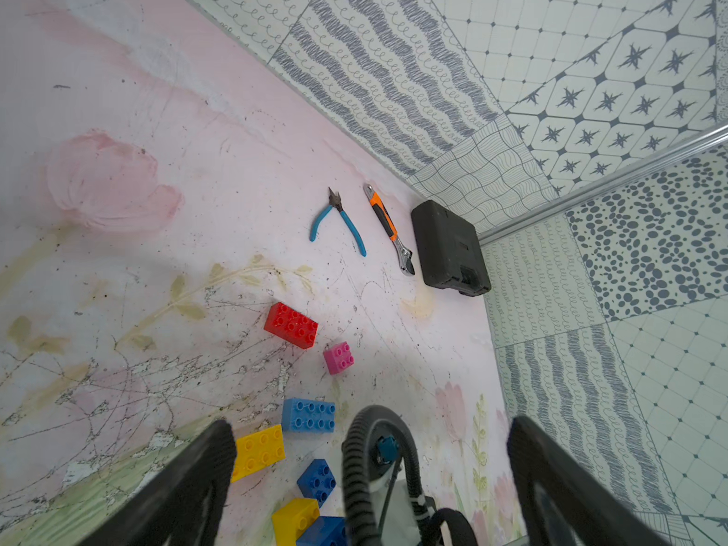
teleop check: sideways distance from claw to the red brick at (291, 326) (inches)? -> Something like 3.9 in to the left.
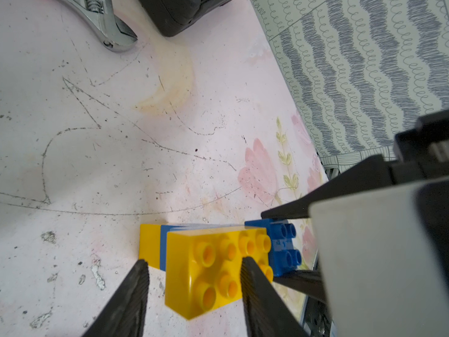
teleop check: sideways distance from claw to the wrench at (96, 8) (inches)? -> Something like 3.8 in to the left.
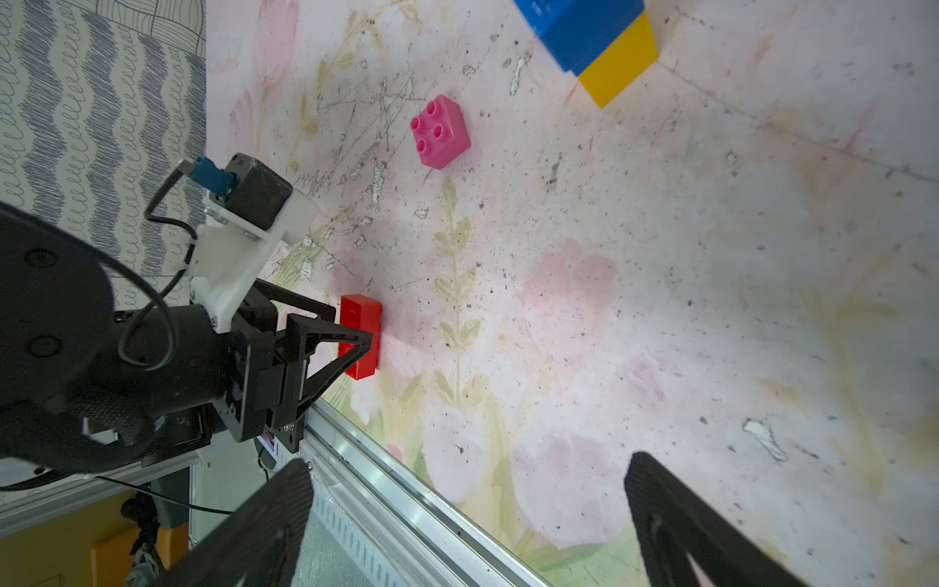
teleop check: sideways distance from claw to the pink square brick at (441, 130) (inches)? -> Something like 0.7 in to the left.
